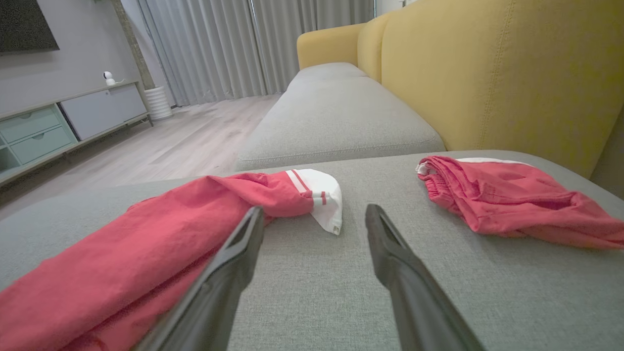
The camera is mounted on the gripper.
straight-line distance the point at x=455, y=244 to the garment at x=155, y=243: 28.1 centimetres
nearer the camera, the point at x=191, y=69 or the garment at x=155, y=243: the garment at x=155, y=243
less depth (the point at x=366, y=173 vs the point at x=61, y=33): the point at x=366, y=173
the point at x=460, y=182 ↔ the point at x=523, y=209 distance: 5.6 centimetres
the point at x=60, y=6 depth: 221.7 centimetres
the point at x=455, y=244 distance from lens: 23.4 centimetres
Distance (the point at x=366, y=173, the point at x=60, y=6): 338.5 centimetres
